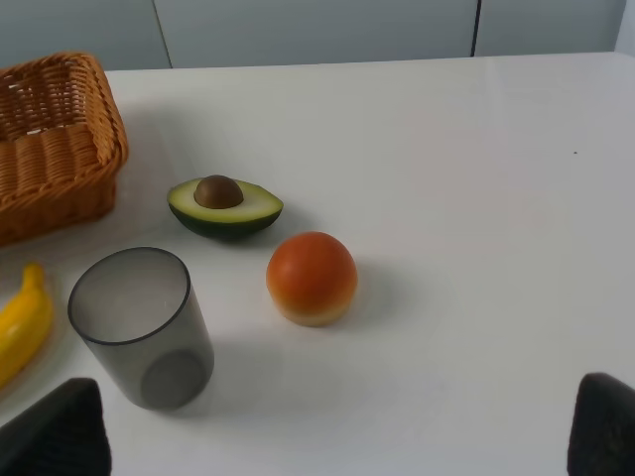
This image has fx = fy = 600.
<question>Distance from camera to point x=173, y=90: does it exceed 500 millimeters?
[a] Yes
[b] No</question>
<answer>[a] Yes</answer>
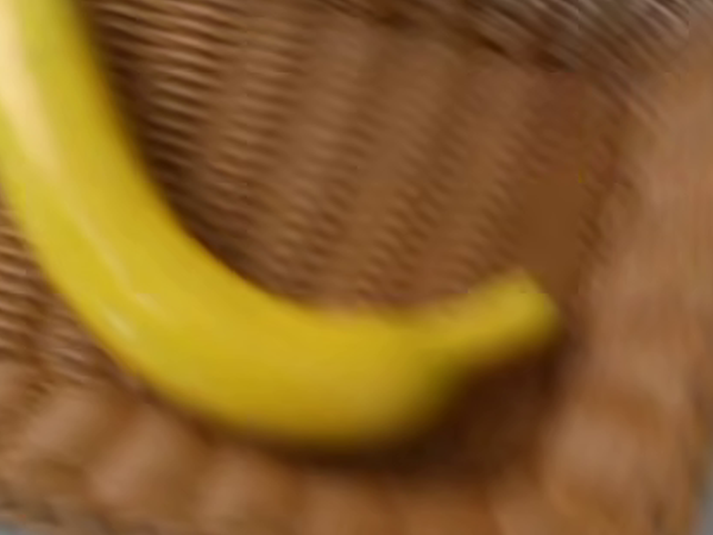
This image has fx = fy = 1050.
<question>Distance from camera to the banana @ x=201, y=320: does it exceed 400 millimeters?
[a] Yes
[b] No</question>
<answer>[b] No</answer>
